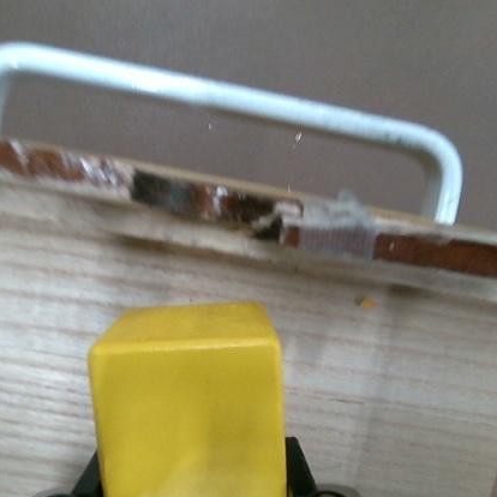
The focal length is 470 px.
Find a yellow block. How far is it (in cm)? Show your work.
Pixel: (186, 377)
Edges: (95, 417), (282, 406)
Apparent span = √((282 − 95)² + (417 − 406)²) = 187 px
Physical span ≈ 4.7 cm
Depth = focal length × physical span ÷ apparent span = 470 × 4.7 ÷ 187 = 11.8 cm
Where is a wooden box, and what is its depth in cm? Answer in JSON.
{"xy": [448, 351], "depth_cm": 19.8}
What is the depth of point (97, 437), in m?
0.117
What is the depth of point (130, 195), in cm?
11.6
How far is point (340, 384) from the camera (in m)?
0.197
